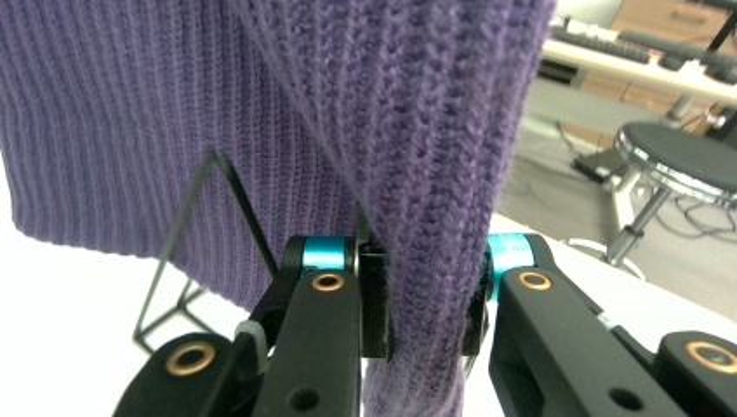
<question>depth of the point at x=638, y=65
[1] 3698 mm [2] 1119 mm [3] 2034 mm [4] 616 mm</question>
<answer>[2] 1119 mm</answer>
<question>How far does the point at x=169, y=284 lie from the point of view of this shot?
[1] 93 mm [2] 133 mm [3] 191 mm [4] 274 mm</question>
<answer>[4] 274 mm</answer>
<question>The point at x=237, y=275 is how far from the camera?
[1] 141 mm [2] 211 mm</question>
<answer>[1] 141 mm</answer>
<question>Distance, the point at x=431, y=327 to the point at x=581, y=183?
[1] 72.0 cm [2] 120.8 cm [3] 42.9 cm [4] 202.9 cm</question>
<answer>[4] 202.9 cm</answer>
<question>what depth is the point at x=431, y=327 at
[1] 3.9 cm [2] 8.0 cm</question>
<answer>[2] 8.0 cm</answer>
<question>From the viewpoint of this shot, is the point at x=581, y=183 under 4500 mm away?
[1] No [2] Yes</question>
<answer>[2] Yes</answer>
